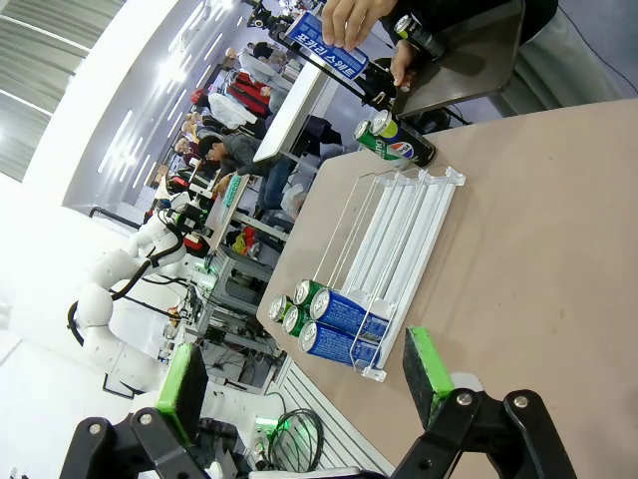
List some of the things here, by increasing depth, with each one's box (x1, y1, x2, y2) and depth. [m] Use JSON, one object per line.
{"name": "green can", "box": [282, 305, 311, 337], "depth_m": 0.609}
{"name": "green can", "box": [293, 279, 327, 308], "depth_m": 0.620}
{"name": "green can", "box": [268, 294, 293, 323], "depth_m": 0.674}
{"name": "green can", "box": [354, 120, 403, 161], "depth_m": 0.714}
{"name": "white wire rack", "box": [314, 168, 466, 382], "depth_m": 0.724}
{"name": "white table", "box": [254, 63, 329, 165], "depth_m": 2.044}
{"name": "white plastic bag", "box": [281, 184, 307, 220], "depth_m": 2.427}
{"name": "red jacket", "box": [226, 72, 270, 118], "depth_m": 4.193}

